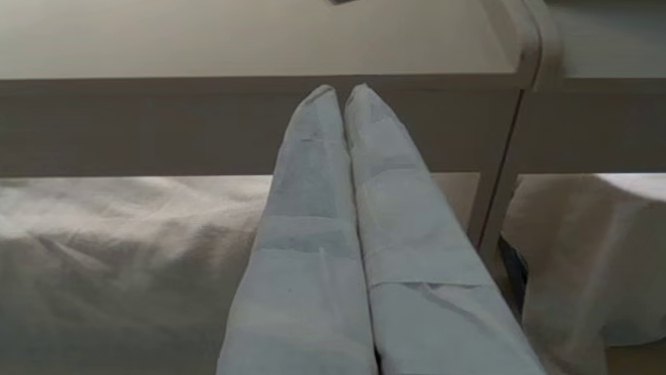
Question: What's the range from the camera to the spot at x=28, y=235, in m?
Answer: 0.758

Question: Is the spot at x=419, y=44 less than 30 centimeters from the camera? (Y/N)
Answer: N

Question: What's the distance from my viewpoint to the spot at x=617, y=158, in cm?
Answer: 54.6

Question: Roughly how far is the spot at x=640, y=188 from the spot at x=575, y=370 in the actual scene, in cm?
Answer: 25.1

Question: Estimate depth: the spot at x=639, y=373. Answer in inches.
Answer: 34.5

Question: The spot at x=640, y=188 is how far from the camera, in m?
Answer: 0.763

